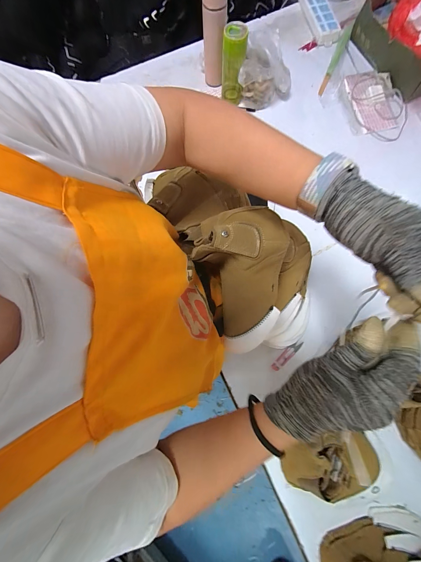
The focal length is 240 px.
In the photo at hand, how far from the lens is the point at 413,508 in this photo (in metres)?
0.56

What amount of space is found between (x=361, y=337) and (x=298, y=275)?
266 mm

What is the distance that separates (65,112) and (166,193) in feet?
0.79

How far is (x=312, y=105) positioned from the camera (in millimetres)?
847

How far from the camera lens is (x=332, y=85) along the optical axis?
0.83 metres

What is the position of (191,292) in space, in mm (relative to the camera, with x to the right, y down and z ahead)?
(-28, 17, 352)

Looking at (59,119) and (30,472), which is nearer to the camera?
(30,472)

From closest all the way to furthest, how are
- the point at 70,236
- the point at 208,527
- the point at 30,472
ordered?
the point at 30,472 < the point at 70,236 < the point at 208,527

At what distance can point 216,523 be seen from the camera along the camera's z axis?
1.28 meters

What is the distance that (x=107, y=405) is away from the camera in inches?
7.58

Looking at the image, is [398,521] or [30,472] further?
[398,521]

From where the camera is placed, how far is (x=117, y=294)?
21.8 cm

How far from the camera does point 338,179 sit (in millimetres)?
227

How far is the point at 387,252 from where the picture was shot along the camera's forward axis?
0.643 ft

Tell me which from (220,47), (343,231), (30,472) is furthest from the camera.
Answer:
(220,47)

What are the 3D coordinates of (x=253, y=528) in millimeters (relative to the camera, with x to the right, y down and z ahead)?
(218, 1267, 1253)

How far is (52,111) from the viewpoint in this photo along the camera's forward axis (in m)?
0.19

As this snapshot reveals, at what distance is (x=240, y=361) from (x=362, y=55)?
110.9 centimetres

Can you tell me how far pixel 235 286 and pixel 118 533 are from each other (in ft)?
1.01

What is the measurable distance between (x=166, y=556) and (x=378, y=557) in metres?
1.10

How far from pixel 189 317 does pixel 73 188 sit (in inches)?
7.37

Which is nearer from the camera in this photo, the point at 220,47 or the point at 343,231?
the point at 343,231

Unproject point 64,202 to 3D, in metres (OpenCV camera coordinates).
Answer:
(-0.117, -0.063, 0.198)
